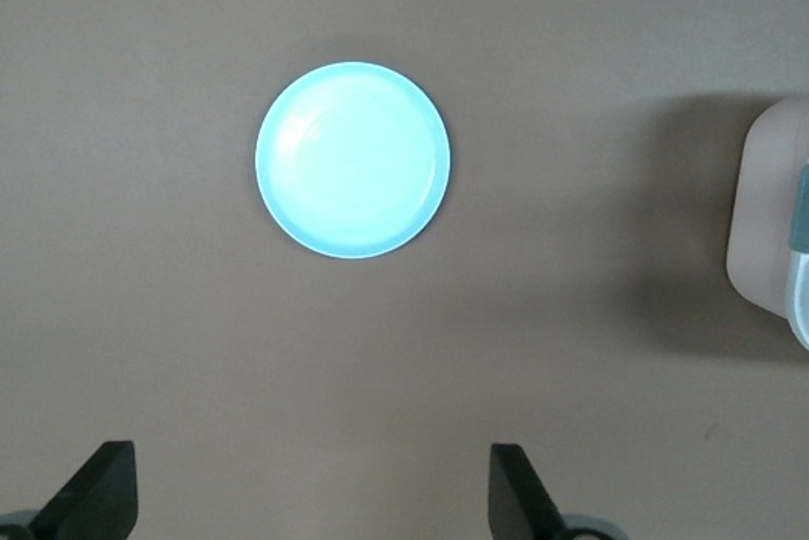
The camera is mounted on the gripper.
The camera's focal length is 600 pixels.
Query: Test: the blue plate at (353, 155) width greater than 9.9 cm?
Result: yes
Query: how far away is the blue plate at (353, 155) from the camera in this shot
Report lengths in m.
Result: 0.580 m
